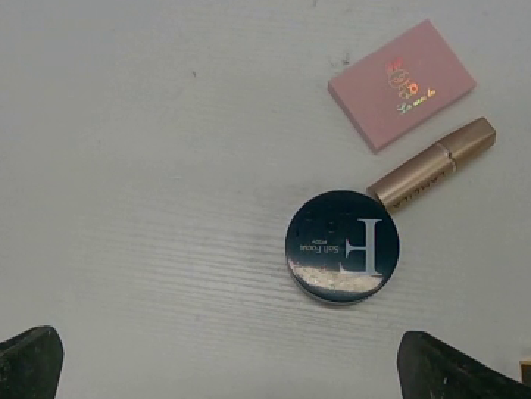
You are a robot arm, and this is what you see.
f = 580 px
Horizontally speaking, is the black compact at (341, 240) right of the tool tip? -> Yes
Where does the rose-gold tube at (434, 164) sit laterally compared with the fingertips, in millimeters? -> Right by 110mm
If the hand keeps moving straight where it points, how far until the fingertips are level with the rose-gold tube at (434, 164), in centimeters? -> 17.6cm
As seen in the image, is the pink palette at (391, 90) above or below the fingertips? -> Above
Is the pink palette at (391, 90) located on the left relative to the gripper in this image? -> No
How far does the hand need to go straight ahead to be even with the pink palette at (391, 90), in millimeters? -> 224mm
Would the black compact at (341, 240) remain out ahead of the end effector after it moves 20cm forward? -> No
